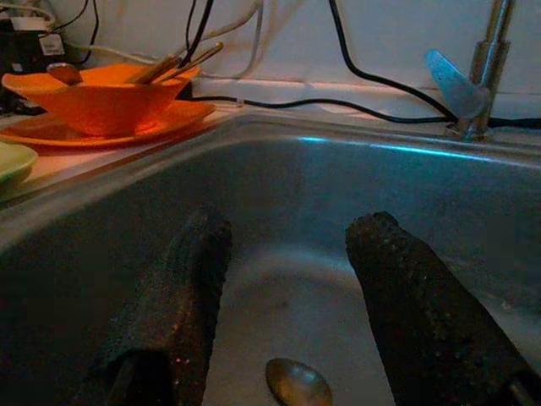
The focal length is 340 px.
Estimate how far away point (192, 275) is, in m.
0.07
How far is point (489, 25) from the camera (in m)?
0.30
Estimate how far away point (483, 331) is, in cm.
5.8
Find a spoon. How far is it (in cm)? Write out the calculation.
Pixel: (297, 383)
Opposite edges: (266, 381), (326, 381)
Span in pixels = 326 - 266 = 60 px
Actual span ≈ 5.3 cm
Depth = focal length * actual span / span in pixels = 340 * 5.3 / 60 = 30.0 cm
